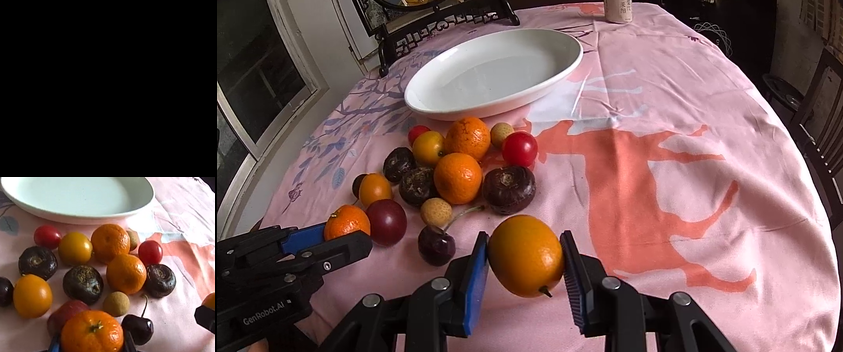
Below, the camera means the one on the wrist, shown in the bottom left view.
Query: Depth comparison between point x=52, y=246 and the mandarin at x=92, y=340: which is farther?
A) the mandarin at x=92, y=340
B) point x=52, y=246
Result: B)
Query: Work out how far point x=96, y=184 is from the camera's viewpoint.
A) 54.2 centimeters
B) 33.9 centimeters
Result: B)
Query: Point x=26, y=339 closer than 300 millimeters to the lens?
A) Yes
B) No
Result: A)
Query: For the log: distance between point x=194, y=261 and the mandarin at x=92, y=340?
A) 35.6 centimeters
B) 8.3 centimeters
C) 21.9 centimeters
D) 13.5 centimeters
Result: C)
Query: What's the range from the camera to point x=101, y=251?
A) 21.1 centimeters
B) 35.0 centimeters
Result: A)
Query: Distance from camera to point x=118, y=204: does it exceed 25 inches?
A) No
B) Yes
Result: A)
